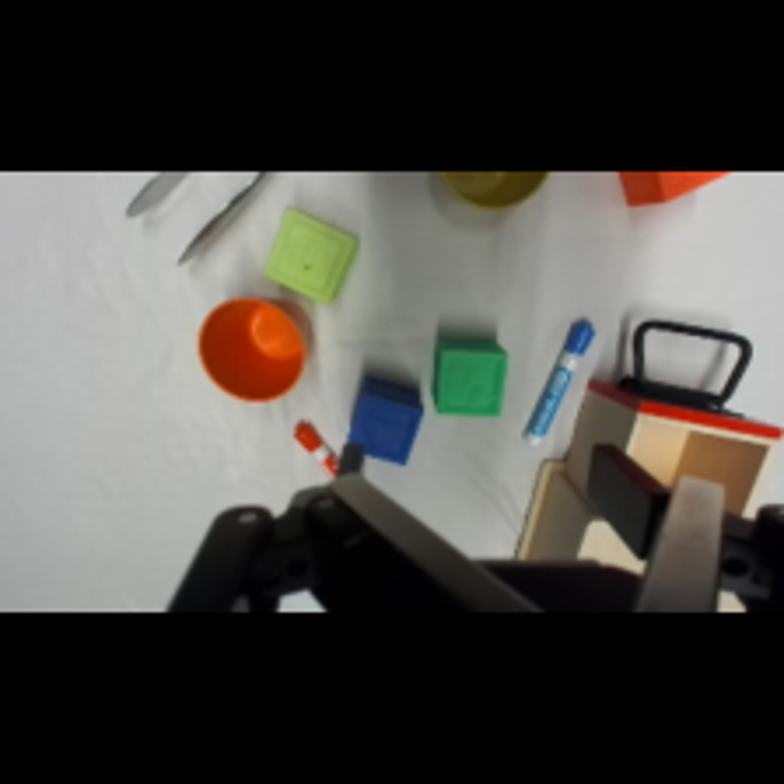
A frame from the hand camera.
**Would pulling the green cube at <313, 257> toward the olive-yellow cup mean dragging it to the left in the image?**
no

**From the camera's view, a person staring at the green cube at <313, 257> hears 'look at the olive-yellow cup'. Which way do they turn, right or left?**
right

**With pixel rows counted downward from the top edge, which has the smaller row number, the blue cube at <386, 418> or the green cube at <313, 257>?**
the green cube

